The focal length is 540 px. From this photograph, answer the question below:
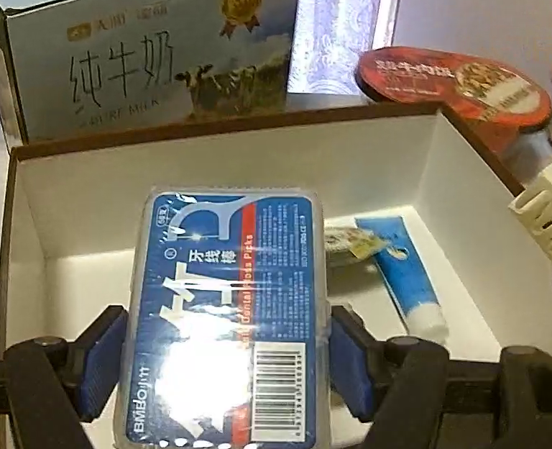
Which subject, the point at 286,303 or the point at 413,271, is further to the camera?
the point at 413,271

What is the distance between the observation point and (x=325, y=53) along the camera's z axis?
55.97 inches

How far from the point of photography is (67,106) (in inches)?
14.77

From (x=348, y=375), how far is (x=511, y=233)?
0.961 ft

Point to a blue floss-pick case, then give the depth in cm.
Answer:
(227,304), 14.0 cm

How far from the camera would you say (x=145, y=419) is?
122mm

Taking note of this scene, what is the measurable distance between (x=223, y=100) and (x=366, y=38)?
103.5 cm

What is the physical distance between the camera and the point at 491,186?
0.38m

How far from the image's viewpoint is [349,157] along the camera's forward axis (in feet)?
1.41

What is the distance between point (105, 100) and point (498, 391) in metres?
0.38

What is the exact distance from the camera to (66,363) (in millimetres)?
101

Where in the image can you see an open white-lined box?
[445,160]

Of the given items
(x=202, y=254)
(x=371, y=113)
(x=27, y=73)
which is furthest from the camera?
(x=371, y=113)

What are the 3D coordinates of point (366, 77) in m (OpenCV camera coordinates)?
(0.087, -0.138, 0.493)

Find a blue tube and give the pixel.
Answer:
(398, 261)

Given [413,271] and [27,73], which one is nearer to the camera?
[27,73]

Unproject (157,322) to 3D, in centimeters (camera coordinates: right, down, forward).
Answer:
(-3.1, 2.6, 13.7)

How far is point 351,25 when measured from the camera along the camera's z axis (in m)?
1.37

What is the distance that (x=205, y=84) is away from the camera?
1.497 feet

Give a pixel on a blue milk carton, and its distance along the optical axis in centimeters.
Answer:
(144,37), 38.3 centimeters

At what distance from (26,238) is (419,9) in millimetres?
1159
